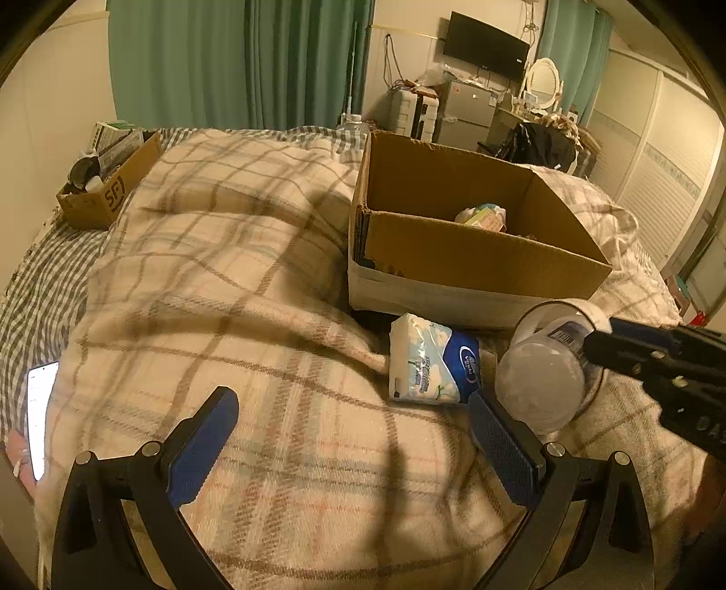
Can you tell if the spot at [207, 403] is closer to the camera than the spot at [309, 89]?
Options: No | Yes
Yes
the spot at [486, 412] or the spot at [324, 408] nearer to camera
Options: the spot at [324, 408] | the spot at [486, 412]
the spot at [486, 412]
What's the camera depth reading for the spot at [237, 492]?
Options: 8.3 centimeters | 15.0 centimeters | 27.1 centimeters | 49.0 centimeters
8.3 centimeters
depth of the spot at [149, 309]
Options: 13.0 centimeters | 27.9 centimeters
13.0 centimeters
